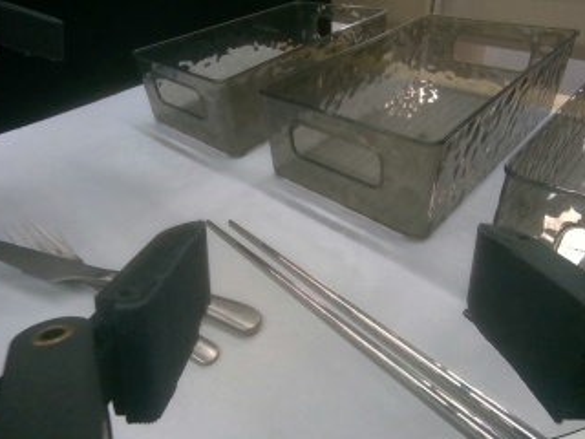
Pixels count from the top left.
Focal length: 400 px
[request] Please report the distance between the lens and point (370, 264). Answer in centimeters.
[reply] 26.0 centimeters
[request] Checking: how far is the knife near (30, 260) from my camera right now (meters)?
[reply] 0.270 meters
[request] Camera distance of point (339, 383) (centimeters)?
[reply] 19.9 centimeters
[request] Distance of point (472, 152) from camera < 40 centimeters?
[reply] yes
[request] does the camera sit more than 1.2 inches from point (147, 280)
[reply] yes
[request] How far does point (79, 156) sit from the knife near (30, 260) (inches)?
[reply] 7.0 inches
